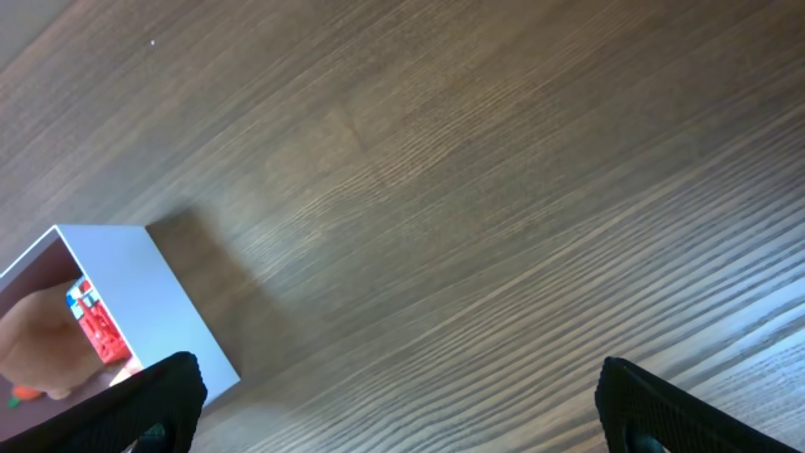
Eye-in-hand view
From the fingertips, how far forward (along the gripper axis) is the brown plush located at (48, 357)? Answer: 20.2 centimetres
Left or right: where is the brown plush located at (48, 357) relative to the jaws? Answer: left
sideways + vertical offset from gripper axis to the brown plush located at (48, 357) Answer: 31.0 centimetres left; 18.3 centimetres down
